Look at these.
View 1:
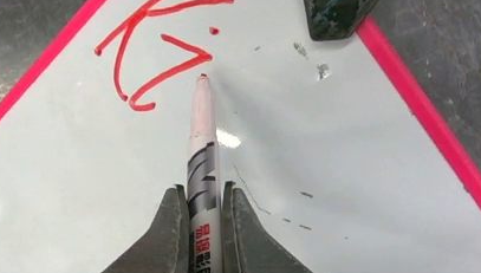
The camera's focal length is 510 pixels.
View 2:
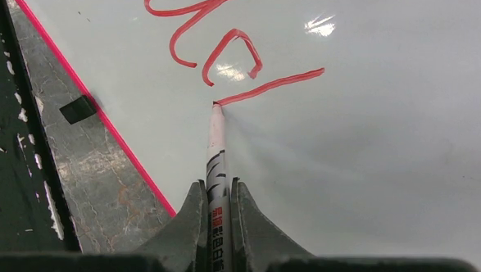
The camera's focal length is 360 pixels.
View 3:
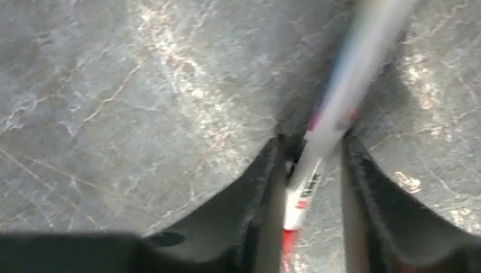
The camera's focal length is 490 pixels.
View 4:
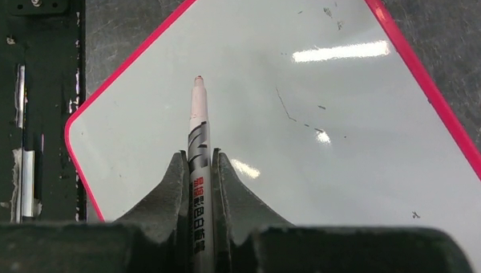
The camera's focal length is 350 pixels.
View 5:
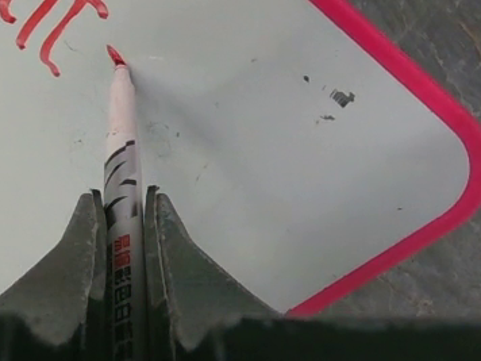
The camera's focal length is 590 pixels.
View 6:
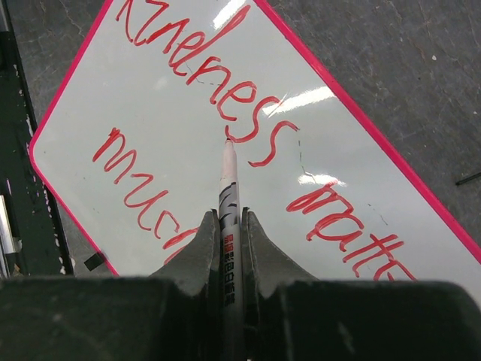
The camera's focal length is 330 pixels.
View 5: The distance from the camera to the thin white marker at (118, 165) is 5.8 in.
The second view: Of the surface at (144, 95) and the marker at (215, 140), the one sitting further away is the surface at (144, 95).
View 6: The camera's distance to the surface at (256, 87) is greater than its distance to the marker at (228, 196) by 3.2 in.
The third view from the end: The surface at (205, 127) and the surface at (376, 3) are 4.2 in apart.
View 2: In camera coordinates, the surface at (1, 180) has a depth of 9.6 in.
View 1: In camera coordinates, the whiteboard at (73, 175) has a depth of 9.4 in.
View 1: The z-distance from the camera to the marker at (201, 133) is 6.3 in.
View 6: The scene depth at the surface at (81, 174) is 13.2 in.
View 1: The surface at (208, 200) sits 4.9 in from the camera.
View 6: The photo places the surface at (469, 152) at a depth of 17.9 in.
